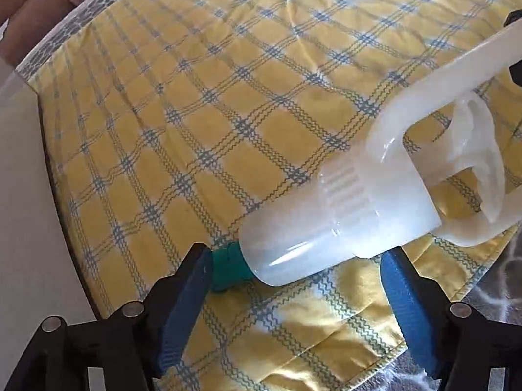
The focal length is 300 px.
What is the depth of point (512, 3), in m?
0.205
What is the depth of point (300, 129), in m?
0.176
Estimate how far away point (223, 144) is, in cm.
18.0
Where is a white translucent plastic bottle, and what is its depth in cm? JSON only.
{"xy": [337, 220], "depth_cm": 9.8}
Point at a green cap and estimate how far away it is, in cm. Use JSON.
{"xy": [229, 269], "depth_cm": 12.7}
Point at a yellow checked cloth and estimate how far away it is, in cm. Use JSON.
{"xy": [249, 93], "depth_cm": 19.8}
